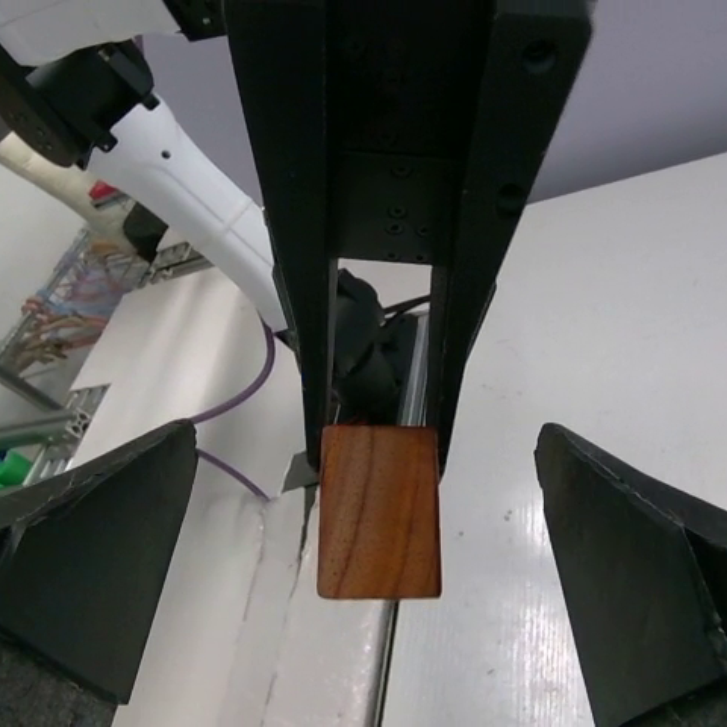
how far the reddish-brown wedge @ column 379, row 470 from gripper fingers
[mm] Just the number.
10
